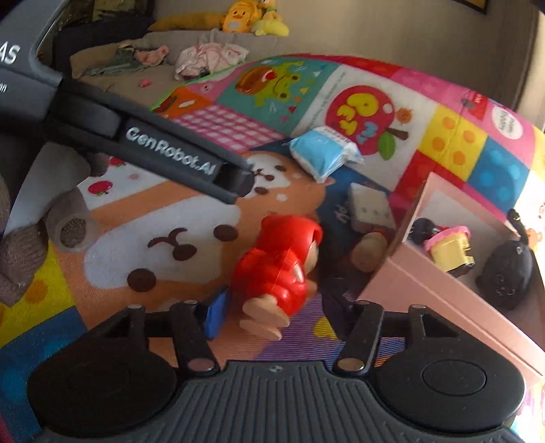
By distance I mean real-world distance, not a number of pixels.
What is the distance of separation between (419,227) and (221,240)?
0.696 feet

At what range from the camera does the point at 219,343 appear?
0.150m

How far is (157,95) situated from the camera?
83.7 centimetres

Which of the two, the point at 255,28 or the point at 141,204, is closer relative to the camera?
the point at 141,204

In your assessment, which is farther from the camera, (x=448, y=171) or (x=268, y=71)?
(x=268, y=71)

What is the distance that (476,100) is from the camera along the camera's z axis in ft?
0.997

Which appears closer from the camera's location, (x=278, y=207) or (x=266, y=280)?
(x=266, y=280)

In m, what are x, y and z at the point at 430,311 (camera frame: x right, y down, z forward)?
(0.057, 0.031, 0.079)

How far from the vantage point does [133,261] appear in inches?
6.72

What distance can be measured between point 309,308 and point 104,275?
0.153 m

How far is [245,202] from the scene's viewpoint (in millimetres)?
261

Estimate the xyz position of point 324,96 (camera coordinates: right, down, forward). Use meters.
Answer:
(0.087, -0.239, 0.407)

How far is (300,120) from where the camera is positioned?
42.5cm

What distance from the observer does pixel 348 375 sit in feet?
0.178

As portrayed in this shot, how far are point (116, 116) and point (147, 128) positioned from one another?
12 millimetres

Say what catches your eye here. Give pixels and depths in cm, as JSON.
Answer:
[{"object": "blue packet", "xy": [322, 153], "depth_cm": 31.6}, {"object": "small white box", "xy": [370, 208], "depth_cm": 27.0}, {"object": "pink box", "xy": [429, 290], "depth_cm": 14.4}, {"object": "pink-and-yellow toy", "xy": [450, 247], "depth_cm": 21.4}, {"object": "colourful play mat", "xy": [160, 211], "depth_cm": 22.4}]

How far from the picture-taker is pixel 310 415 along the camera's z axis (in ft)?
0.136
